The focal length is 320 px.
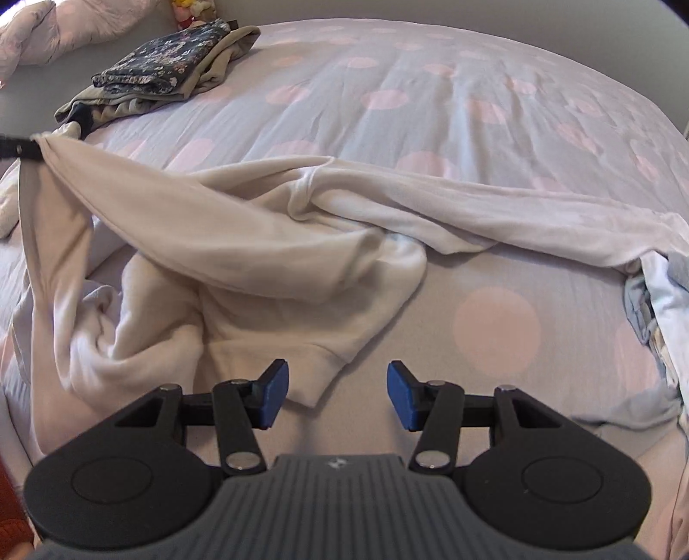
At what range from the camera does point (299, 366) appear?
18.6 centimetres

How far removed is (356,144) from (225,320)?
0.836ft

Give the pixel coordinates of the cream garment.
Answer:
[267,241]

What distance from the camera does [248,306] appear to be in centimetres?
18.7

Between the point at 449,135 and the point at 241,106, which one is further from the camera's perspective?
the point at 241,106

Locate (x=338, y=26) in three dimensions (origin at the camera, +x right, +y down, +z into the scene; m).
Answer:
(-0.006, -0.734, 0.690)

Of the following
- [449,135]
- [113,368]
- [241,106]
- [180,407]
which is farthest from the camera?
[241,106]

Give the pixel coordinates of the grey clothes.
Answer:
(636, 304)

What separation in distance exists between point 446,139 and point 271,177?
0.216 meters

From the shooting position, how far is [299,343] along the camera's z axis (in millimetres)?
183

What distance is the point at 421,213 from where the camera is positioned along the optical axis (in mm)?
265

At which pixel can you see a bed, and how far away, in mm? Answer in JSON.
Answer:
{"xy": [431, 86], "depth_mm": 424}

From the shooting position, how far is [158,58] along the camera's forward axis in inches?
17.53

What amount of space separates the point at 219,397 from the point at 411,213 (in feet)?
0.762

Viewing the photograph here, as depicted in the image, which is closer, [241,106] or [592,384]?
[592,384]

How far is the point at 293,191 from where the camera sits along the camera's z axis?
0.876 feet

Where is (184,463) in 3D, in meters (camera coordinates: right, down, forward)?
(-0.030, 0.035, 0.050)

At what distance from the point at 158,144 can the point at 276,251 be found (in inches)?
15.25

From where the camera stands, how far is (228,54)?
0.502 meters

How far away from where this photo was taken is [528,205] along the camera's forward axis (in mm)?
276
